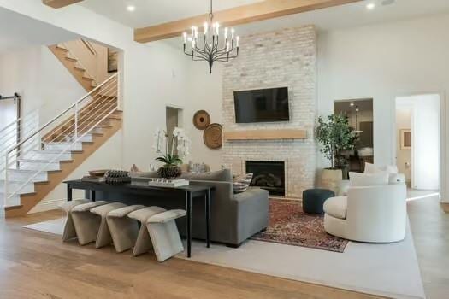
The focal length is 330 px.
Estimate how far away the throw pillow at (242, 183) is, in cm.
407.0
